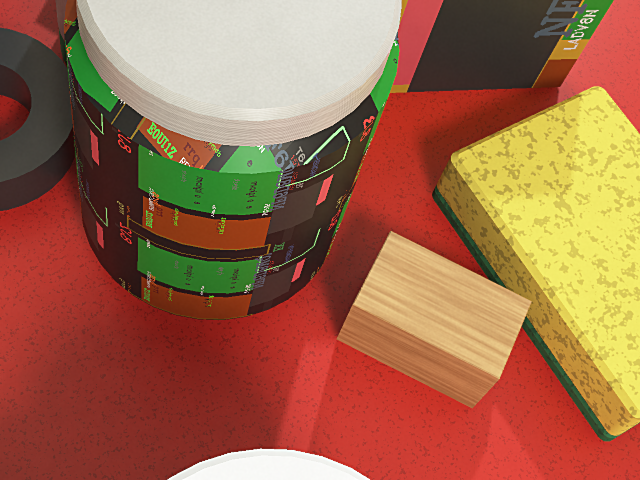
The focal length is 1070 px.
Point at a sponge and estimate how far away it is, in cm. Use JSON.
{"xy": [563, 242], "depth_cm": 34.7}
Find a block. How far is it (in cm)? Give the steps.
Location: (434, 320)
Endpoints: (362, 285), (507, 357)
Apparent size = √((507 − 362)² + (357 − 285)²) = 162 px
Real size ≈ 4.9 cm
Depth = focal length × real size ÷ apparent size = 1070 × 4.9 ÷ 162 = 32.4 cm
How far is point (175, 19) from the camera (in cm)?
25.0
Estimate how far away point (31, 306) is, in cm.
33.9
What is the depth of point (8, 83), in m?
0.36
